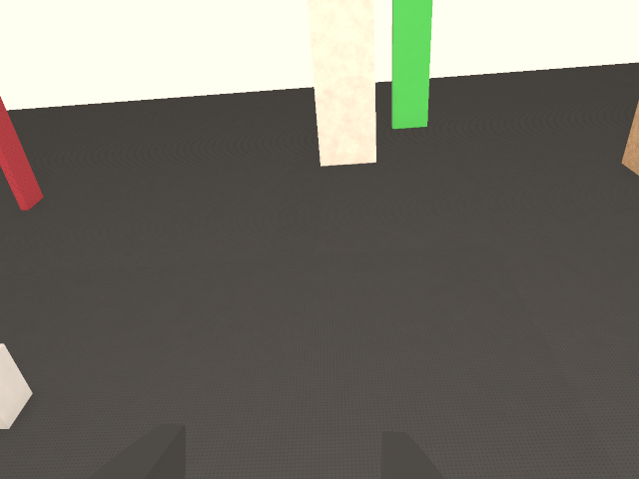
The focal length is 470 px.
### Please report the distance between the lens and point (x=359, y=300).
1.63 metres

### Is point (x=343, y=171) located more distant from the camera compared to point (x=600, y=212)? (yes/no)
yes

### Measure how far point (x=45, y=322) and point (x=343, y=171) are from each other.
1.60 metres

### Please compute the straight-line distance between point (x=317, y=211) and point (x=602, y=341).
1.27 metres

### Please verify whether the lens is less than 2 metres from point (x=45, y=322). (yes/no)
yes

### What's the camera depth reading for point (x=602, y=341)?
1.38 metres

### Depth of point (x=317, y=211) from the viewer?
2.22 metres

